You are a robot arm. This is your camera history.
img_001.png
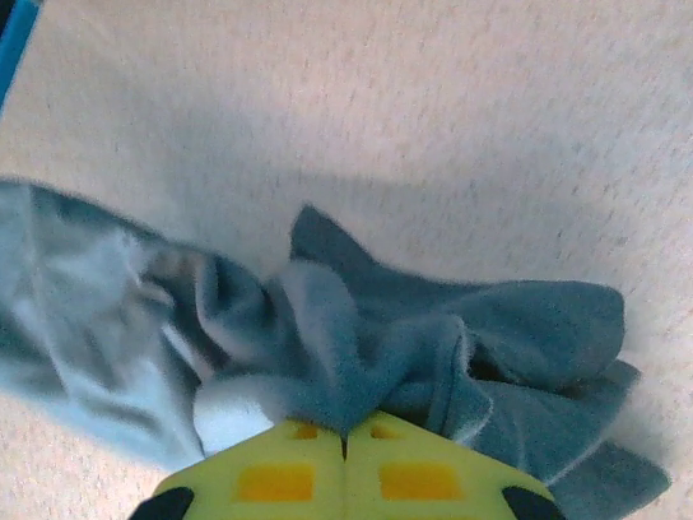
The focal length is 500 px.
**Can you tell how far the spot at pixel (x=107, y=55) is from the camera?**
around 56.9 centimetres

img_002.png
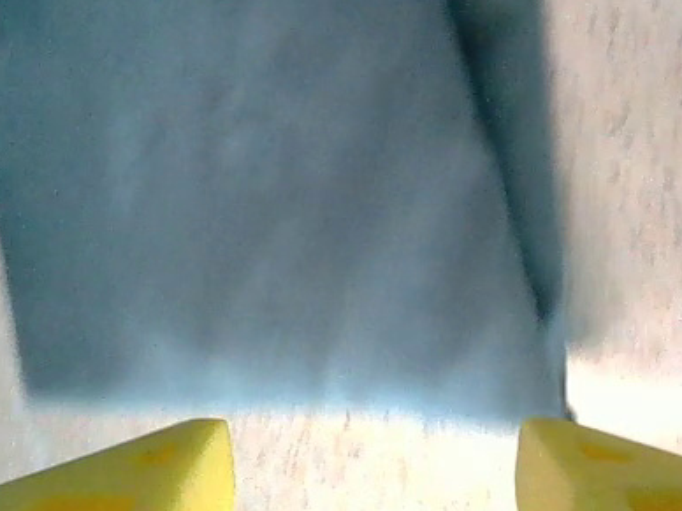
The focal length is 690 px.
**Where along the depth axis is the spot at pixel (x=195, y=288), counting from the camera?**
around 23.8 centimetres

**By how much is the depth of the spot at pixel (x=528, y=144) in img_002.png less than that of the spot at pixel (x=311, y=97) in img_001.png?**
26.2 centimetres

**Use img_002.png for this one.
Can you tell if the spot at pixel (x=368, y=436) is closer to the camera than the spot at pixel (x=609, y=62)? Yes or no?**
no

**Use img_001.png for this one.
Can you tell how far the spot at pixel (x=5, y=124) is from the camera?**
around 60.7 centimetres

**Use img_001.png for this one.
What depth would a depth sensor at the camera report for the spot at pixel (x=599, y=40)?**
around 37.2 centimetres

